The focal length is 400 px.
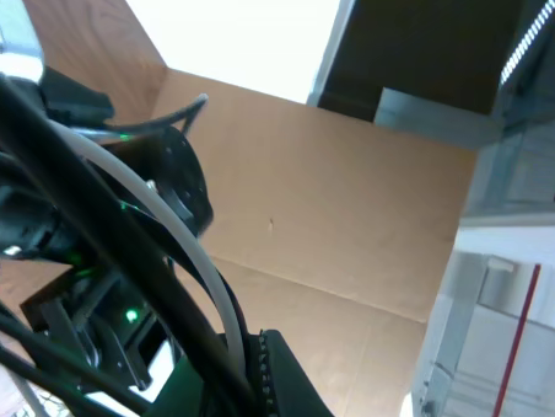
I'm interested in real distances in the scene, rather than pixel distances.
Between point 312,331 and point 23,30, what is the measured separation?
2.925 feet

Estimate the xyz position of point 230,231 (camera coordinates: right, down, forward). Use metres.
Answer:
(-0.115, 0.056, 0.947)

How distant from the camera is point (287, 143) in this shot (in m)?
0.964

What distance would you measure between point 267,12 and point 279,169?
0.386 meters

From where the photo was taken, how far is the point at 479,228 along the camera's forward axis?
2.697 m

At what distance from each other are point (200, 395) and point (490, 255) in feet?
11.161

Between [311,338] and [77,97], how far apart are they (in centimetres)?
86.7

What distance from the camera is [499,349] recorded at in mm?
2799

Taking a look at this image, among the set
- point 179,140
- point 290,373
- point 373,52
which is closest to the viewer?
point 290,373

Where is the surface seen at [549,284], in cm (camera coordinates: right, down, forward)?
(167.5, 47.3, 261.1)

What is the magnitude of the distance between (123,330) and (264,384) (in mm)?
203

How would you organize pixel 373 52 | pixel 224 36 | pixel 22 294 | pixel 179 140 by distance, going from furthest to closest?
pixel 373 52 → pixel 224 36 → pixel 22 294 → pixel 179 140

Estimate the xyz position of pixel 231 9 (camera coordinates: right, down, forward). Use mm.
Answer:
(-77, -327, 650)

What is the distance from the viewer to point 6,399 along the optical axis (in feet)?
2.225

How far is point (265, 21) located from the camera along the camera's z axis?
0.668 m

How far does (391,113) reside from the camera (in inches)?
39.10

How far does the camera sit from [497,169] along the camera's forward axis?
306.3 centimetres

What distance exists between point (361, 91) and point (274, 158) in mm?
267

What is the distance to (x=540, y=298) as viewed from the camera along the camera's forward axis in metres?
2.627

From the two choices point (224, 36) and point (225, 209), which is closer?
point (224, 36)

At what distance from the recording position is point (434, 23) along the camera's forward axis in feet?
2.846

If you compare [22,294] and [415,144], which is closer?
[22,294]

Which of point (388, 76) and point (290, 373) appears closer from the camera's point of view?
point (290, 373)
